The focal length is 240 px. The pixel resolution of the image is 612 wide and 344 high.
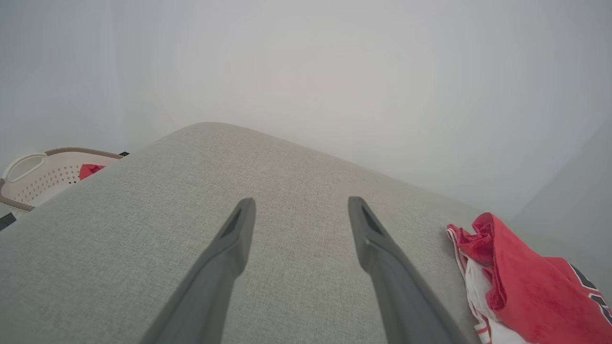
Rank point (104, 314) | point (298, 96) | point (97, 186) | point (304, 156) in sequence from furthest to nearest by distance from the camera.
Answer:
point (298, 96), point (304, 156), point (97, 186), point (104, 314)

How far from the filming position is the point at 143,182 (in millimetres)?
302

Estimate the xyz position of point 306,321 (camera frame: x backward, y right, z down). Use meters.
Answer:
(-0.207, 0.001, 0.142)

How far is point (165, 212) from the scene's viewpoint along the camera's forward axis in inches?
10.43

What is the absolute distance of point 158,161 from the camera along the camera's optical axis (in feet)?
1.126

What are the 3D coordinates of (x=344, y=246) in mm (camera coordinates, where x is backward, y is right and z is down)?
(-275, 46, 97)

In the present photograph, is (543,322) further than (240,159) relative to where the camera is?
No

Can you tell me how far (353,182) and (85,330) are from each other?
0.348m

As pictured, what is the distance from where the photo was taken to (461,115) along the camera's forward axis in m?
0.606

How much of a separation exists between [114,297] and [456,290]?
0.339 meters

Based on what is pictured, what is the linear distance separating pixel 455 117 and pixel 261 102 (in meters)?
0.525

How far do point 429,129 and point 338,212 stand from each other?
0.463 metres

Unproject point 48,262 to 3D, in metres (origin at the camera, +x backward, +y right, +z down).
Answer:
(-0.201, -0.236, 0.091)

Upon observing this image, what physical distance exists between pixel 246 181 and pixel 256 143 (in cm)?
12.1

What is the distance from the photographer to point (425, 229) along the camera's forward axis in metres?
0.328

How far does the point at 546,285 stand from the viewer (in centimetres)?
24.0

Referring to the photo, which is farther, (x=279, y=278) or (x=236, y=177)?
(x=236, y=177)

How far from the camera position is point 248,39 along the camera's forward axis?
0.584 meters

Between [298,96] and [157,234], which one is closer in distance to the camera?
[157,234]

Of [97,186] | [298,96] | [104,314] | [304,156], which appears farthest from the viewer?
[298,96]

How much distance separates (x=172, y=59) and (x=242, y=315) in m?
0.686

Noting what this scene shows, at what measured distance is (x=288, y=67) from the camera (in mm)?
605

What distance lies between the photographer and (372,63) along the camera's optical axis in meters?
0.573
